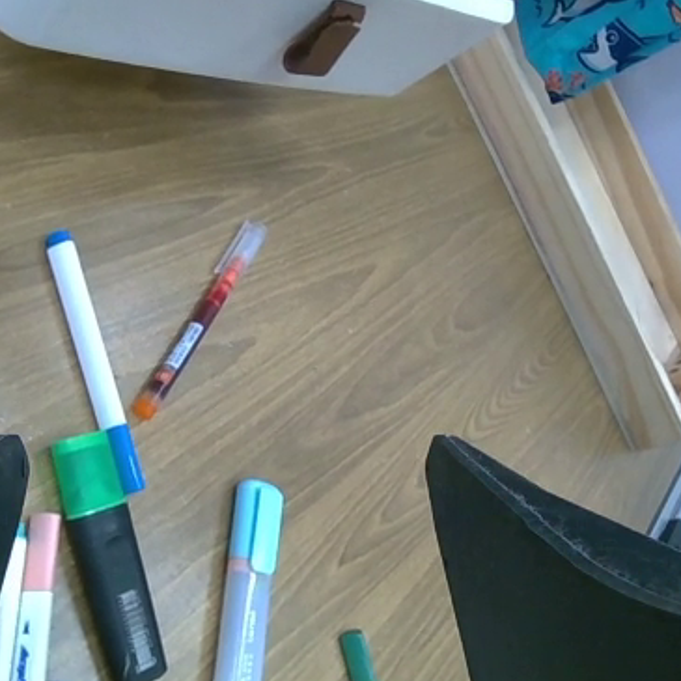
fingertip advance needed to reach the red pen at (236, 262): 218 mm
